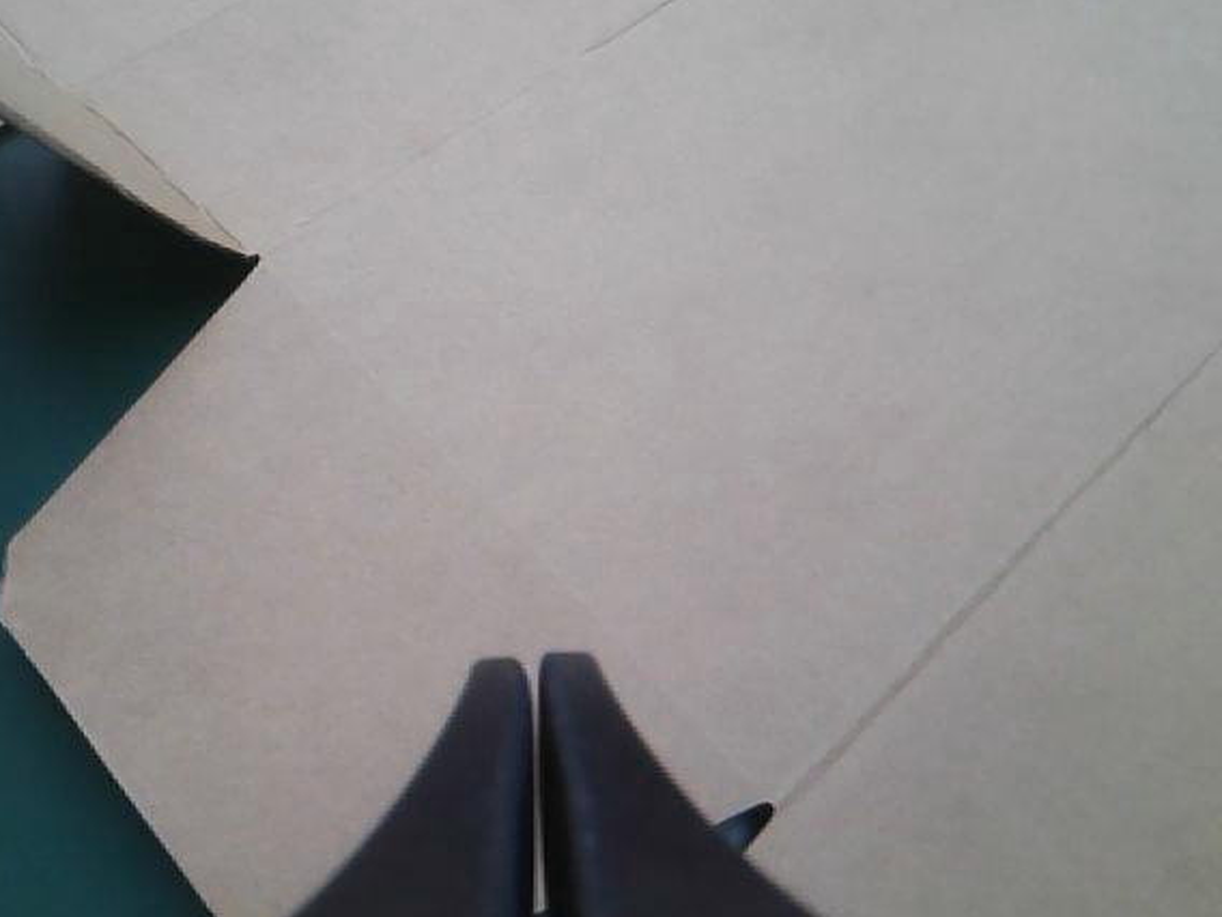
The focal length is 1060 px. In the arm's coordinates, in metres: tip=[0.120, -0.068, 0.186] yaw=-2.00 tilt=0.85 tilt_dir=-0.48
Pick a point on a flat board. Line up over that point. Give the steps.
Flat board: pixel (706, 379)
Going straight down, the gripper lands at: (505, 867)
Gap right in the image ≈ 0.055 m
Gap up in the image ≈ 0.120 m
Image right, in the arm's axes = (cos(yaw), sin(yaw)) = (cos(-2.00), sin(-2.00)) = (-0.416, -0.909)
Image up, in the arm's axes = (-sin(yaw), cos(yaw)) = (0.909, -0.416)
Move = gap right × image right + gap up × image up = 0.055 × (-0.416, -0.909) + 0.120 × (0.909, -0.416) = (0.086, -0.100) m
Target = tip + move = (0.120, -0.068) + (0.086, -0.100) = (0.206, -0.168) m
Distance to move = √(0.086² + (-0.100)²) = 0.132 m
Lined up before the move (within 0.02 m)? 0.132 ≥ 0.02, so no
